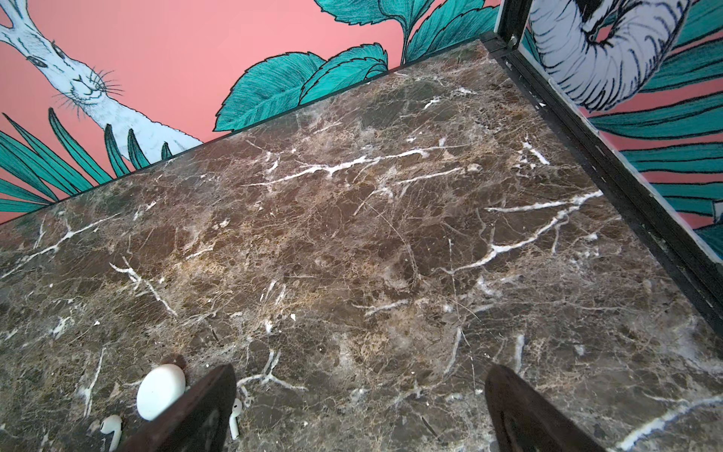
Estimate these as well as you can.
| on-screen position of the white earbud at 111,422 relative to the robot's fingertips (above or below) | below |
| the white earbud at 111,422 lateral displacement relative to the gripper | left 0.27 m |
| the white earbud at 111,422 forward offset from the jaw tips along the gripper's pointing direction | 0.10 m |
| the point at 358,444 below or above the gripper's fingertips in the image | below |
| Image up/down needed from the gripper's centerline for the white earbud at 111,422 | down |
